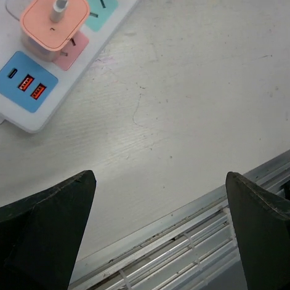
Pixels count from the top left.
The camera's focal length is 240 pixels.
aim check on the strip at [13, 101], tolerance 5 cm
No.
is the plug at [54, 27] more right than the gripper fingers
No.
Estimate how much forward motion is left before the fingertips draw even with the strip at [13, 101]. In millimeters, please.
59 mm.
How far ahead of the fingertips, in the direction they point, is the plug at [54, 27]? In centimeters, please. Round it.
7 cm.
